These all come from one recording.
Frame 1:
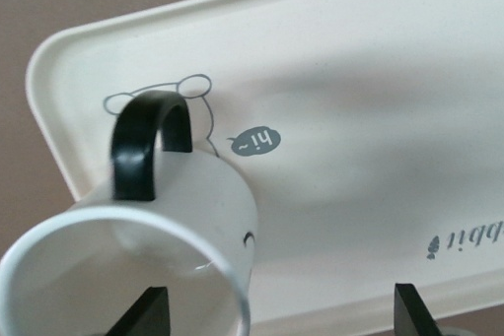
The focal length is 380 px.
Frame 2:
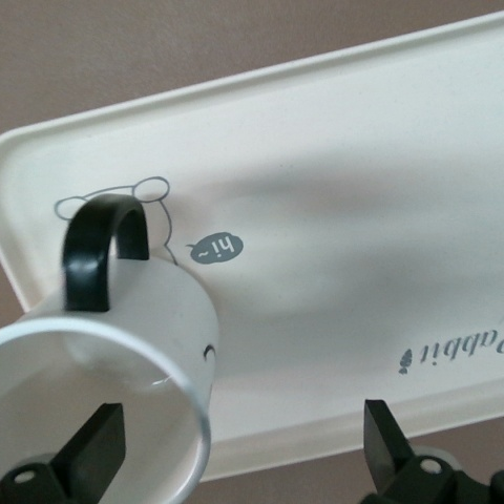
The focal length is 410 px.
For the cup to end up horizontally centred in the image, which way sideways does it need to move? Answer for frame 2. right
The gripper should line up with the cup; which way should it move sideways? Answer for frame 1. left
